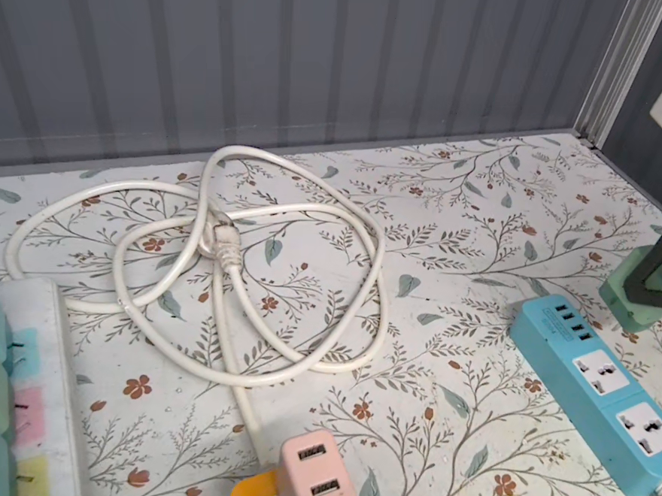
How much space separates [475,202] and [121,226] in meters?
0.339

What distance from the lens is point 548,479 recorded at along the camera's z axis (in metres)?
0.307

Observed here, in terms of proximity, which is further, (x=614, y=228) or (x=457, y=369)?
(x=614, y=228)

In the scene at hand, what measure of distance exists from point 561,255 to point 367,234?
8.08 inches

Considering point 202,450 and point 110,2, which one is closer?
point 202,450

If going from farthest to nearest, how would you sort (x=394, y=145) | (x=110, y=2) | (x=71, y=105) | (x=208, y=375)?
1. (x=394, y=145)
2. (x=71, y=105)
3. (x=110, y=2)
4. (x=208, y=375)

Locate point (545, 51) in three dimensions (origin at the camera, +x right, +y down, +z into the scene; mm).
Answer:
(289, -243, 674)

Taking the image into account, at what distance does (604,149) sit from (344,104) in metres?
0.421

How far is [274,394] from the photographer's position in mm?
344

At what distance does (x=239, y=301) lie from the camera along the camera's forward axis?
405mm

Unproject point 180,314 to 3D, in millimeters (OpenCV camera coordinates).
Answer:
(-105, 48, 392)

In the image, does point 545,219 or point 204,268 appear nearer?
point 204,268

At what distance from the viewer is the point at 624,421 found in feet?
1.035

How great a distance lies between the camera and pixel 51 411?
291 millimetres

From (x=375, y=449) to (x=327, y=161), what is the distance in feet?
1.080

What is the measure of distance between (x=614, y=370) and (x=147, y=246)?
37.8 cm

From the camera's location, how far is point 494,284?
1.483 feet

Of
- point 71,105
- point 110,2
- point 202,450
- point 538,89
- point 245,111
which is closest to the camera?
point 202,450

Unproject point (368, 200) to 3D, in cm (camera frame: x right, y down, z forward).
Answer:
(4.2, -4.3, 52.7)

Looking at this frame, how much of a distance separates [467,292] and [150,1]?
356mm

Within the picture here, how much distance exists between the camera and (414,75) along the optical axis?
0.626m

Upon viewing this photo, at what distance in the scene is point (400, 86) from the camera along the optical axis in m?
0.630

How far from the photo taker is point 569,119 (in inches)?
30.20
